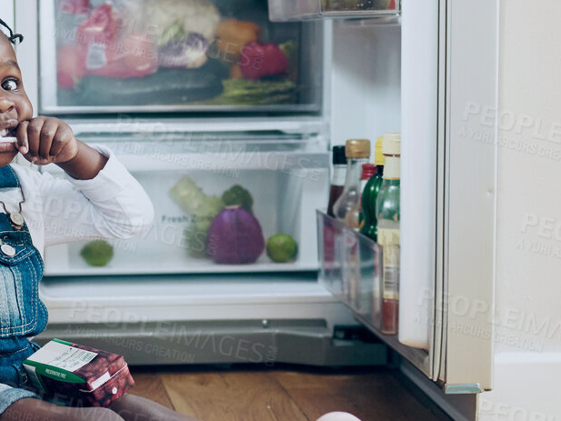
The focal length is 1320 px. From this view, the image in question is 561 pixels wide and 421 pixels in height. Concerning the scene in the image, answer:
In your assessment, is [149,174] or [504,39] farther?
[149,174]

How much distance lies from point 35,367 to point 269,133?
106cm

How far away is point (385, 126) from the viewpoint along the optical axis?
2.31 m

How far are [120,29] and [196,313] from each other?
60cm

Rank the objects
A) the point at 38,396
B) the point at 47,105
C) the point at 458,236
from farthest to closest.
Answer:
the point at 47,105 > the point at 458,236 > the point at 38,396

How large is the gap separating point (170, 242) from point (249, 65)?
38 centimetres

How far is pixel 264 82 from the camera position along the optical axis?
258cm

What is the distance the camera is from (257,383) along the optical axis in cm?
226

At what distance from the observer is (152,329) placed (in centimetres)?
233

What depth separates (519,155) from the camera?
1.91 m

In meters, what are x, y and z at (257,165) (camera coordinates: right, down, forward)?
(-0.04, -0.08, 2.51)

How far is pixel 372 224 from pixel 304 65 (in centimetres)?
59

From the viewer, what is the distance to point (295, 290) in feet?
7.89

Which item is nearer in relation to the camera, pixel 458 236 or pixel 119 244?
pixel 458 236

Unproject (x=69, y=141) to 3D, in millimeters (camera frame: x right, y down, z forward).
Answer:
(-255, -84, 1589)

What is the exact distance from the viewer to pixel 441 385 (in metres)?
2.06

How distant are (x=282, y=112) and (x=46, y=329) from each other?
0.63m

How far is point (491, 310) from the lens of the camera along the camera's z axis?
1864 millimetres

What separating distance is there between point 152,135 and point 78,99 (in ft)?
0.69

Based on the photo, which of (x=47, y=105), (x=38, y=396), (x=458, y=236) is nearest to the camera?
(x=38, y=396)

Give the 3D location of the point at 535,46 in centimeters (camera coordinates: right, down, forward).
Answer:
(35, -23, 190)

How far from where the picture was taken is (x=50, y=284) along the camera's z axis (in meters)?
2.39

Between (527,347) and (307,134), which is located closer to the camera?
(527,347)
